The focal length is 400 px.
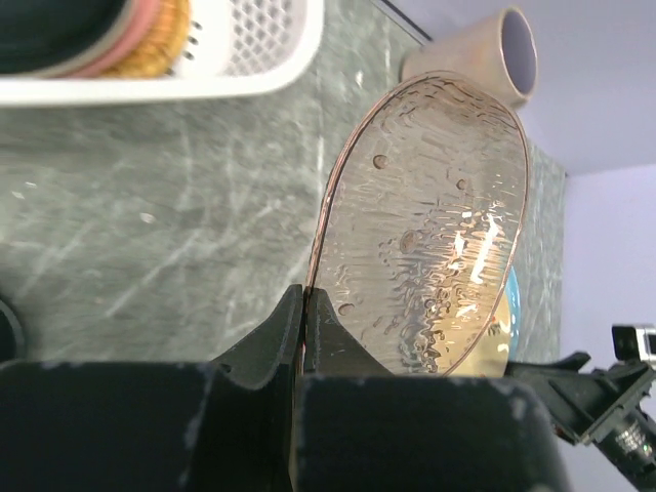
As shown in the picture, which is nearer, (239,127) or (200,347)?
(200,347)

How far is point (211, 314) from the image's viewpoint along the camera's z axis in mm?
291

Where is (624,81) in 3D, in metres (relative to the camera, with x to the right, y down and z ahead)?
(0.389, -0.218, 0.518)

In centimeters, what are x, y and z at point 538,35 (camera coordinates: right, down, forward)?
(24.5, -24.7, 45.9)

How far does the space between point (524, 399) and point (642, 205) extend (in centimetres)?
90.7

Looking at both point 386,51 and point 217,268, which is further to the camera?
point 386,51

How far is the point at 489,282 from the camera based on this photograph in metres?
0.213

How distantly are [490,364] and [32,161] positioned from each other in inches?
17.72

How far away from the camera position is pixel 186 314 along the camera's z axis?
27.8 cm

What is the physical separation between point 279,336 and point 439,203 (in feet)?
0.410

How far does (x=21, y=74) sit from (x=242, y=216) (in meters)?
0.167

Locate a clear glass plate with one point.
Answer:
(431,227)

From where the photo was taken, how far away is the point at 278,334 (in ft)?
0.315

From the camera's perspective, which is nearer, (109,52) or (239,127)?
(109,52)

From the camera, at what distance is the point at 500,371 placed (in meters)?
0.444

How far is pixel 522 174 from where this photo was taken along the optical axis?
0.685 feet

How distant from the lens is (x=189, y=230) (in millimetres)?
281

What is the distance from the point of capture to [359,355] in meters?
0.085
